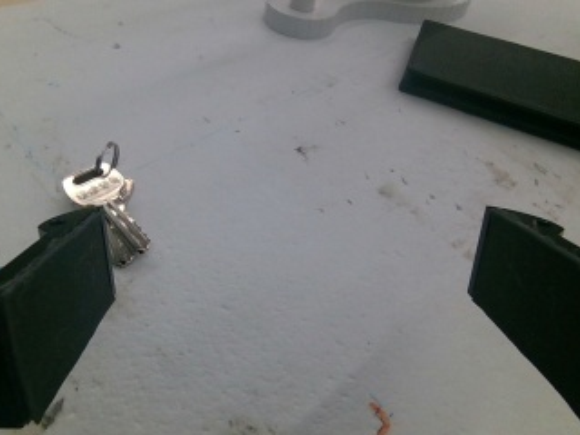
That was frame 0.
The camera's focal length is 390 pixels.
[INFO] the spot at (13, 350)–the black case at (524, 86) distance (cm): 31.2
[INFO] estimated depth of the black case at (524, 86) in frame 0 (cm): 27.4
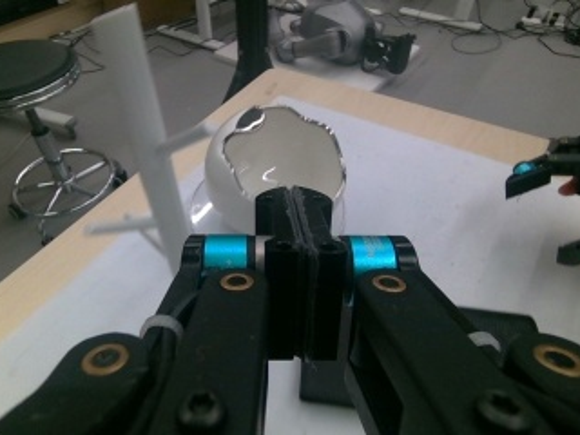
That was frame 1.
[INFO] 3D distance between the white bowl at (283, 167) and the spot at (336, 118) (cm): 19.0
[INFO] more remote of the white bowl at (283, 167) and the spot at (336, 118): spot at (336, 118)
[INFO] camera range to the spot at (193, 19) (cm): 239.9
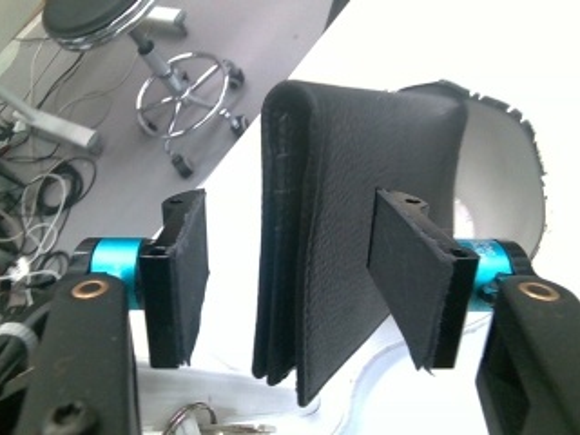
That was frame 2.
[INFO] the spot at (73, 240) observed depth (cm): 123.2
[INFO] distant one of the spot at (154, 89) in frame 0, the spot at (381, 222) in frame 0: spot at (154, 89) in frame 0
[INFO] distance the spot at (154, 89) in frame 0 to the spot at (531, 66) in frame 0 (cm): 26.2
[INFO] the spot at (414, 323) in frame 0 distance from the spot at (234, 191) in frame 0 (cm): 10.0
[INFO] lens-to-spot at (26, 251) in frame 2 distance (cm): 126.3
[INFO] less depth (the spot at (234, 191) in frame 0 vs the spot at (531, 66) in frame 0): spot at (234, 191) in frame 0
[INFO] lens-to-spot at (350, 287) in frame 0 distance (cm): 16.9
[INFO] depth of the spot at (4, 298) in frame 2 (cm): 120.2
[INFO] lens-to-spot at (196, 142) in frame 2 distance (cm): 123.1
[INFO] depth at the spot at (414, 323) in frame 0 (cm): 16.4
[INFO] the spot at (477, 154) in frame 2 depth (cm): 24.9
